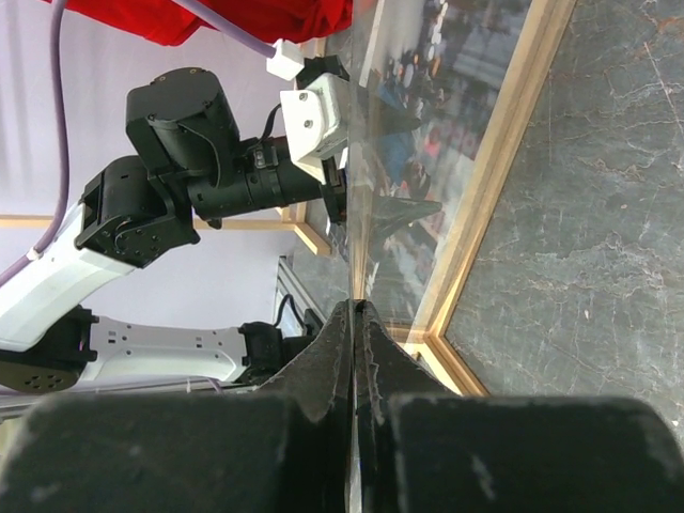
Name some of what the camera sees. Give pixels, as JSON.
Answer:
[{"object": "thin clear pane", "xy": [363, 214]}]

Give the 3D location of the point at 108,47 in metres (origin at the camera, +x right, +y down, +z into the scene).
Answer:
(-0.365, -0.327, 0.733)

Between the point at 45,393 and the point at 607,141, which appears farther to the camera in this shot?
the point at 45,393

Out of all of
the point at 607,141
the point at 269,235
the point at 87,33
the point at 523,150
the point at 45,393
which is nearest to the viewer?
the point at 607,141

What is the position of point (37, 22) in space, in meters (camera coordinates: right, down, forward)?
(-0.446, -0.343, 0.692)

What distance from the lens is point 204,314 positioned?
38.58 inches

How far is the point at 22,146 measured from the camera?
2.452 ft

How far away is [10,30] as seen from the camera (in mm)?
684

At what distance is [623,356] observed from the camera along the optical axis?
0.913 feet

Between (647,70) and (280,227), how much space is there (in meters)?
0.641

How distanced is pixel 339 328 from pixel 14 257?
34.65 inches

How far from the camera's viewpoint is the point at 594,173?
11.66 inches

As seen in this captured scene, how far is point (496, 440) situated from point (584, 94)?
336 mm

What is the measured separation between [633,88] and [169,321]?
89.7 centimetres

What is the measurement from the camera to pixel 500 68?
370 mm

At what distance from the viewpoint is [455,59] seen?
1.398 feet

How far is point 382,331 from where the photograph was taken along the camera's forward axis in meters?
0.112

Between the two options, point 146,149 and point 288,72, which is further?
point 146,149
